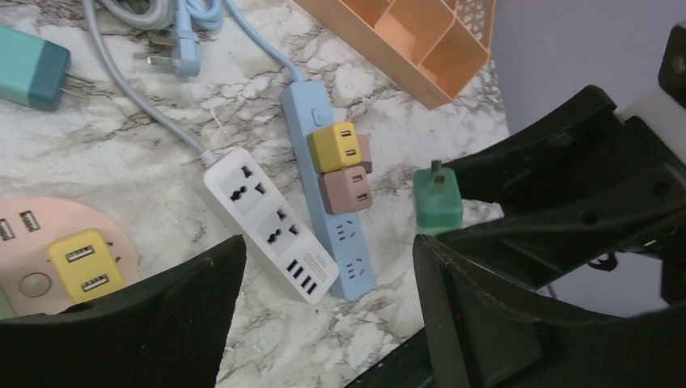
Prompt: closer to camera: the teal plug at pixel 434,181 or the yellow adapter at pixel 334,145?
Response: The teal plug sits closer.

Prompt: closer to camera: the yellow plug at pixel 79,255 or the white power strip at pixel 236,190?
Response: The yellow plug sits closer.

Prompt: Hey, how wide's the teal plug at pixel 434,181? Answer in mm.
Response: Roughly 26 millimetres.

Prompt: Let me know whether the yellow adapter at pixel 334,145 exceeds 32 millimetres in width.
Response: yes

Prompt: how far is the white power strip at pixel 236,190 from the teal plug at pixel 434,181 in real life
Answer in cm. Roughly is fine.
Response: Around 17 centimetres.

